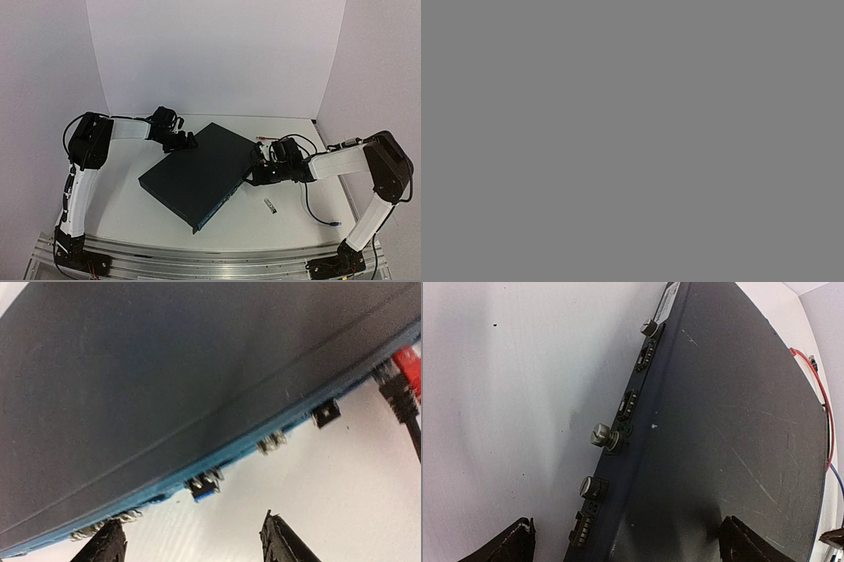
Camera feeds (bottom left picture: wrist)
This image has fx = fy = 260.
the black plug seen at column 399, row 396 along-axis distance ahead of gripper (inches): 0.9
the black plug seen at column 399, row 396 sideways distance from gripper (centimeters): right by 9.6
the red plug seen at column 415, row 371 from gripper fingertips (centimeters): 12.4
